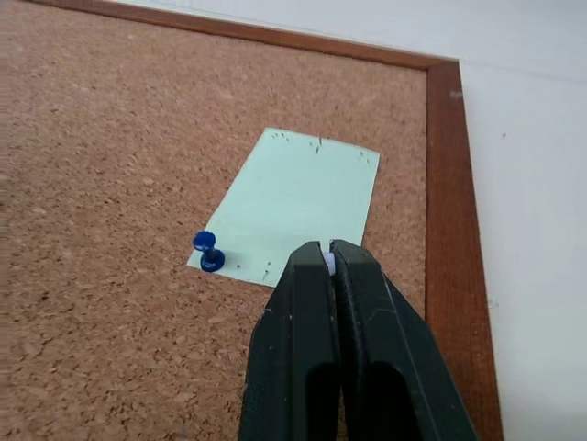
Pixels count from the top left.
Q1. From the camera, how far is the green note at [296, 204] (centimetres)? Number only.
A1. 12.9

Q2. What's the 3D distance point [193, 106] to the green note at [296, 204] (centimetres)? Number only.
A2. 7.6

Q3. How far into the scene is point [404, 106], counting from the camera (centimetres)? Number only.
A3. 17.7

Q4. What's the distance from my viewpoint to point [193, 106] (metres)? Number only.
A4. 0.166

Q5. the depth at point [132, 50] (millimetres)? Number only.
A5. 197

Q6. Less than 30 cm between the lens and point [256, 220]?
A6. yes

